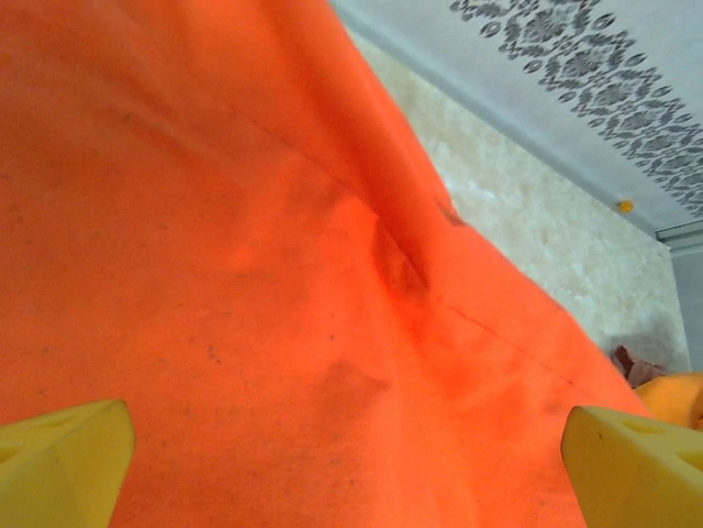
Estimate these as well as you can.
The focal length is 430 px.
range to the orange cloth at <240, 255> from gripper tips (millimeters): 125
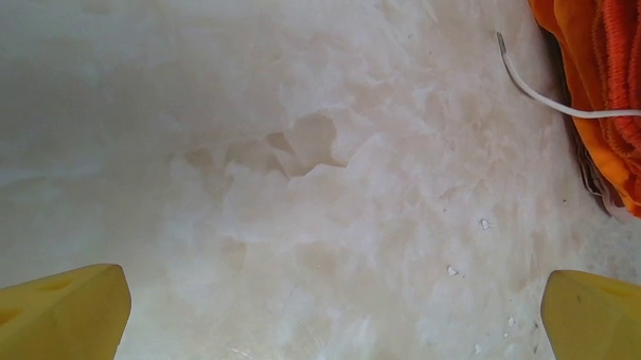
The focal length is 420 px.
range to the drawstring at <575, 112> from gripper tips (millimeters): 353
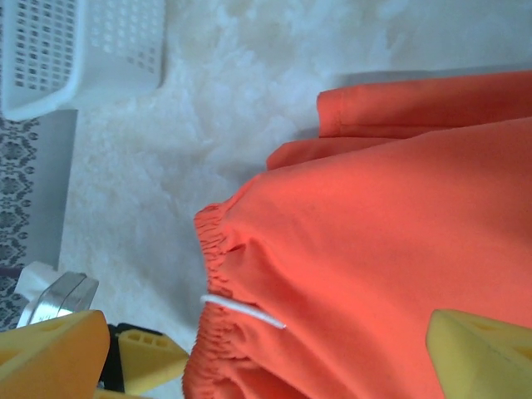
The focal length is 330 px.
range to the red-orange shorts at <381, 222> from gripper tips (millimeters): 82
